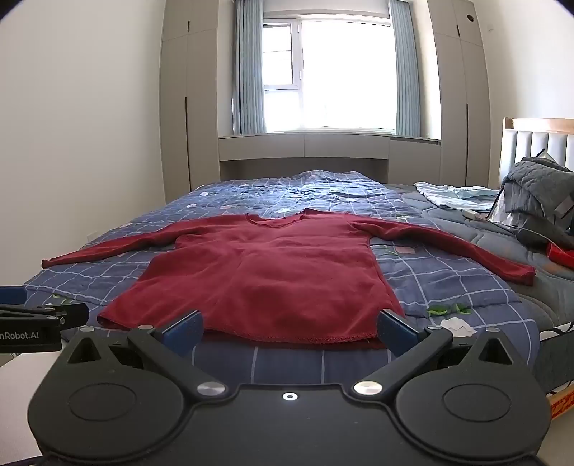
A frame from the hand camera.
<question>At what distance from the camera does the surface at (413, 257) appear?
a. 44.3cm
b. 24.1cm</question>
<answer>a</answer>
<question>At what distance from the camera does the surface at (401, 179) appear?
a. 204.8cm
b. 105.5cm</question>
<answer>a</answer>
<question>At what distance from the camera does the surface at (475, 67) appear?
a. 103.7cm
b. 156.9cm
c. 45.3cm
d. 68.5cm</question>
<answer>b</answer>
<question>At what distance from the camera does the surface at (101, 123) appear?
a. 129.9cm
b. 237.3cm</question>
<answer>a</answer>
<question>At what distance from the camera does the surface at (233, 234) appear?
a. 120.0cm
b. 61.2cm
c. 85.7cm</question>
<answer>b</answer>
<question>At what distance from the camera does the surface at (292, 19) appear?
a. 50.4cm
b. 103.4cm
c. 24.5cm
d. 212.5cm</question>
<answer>d</answer>
